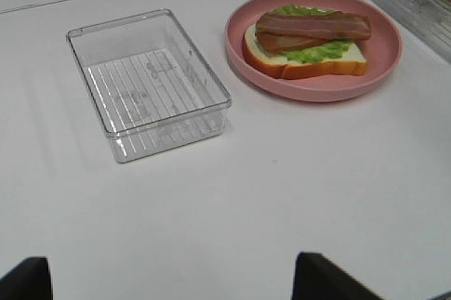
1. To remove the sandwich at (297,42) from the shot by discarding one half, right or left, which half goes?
Right.
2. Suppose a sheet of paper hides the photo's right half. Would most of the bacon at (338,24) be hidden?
Yes.
